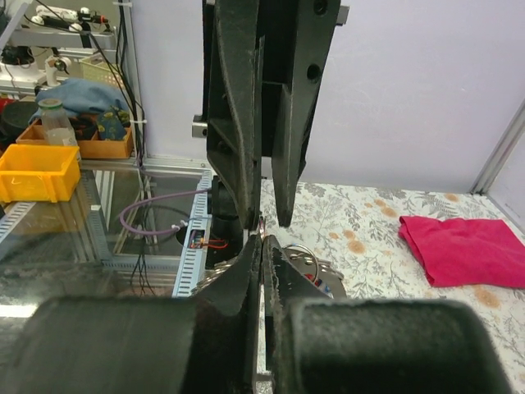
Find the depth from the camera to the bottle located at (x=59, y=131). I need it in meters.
0.739 meters
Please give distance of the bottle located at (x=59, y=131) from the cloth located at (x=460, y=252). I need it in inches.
36.7 inches
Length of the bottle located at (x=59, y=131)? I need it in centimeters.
10.2 centimeters
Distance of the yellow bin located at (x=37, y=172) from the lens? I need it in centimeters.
64.6 centimeters
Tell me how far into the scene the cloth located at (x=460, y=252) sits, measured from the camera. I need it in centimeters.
67.0 centimeters
